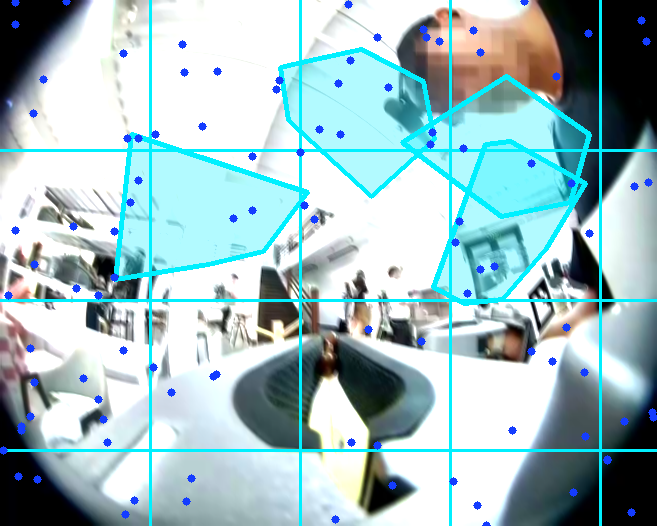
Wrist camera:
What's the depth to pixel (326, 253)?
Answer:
5.2m
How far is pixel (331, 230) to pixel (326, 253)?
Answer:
1.4m
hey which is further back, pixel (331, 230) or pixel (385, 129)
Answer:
pixel (331, 230)
